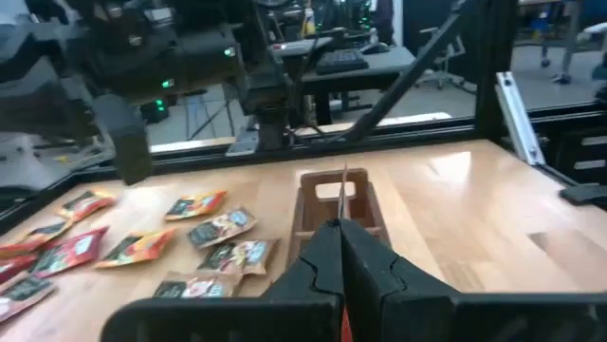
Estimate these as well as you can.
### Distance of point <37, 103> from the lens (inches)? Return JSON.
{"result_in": 7.8}

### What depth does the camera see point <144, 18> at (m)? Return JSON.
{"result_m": 0.212}

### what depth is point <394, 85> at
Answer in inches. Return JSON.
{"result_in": 19.0}

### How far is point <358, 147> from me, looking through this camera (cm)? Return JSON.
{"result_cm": 51.7}

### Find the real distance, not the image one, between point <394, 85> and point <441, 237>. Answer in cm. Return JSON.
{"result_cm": 27.1}

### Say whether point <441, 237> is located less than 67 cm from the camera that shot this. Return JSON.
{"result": true}

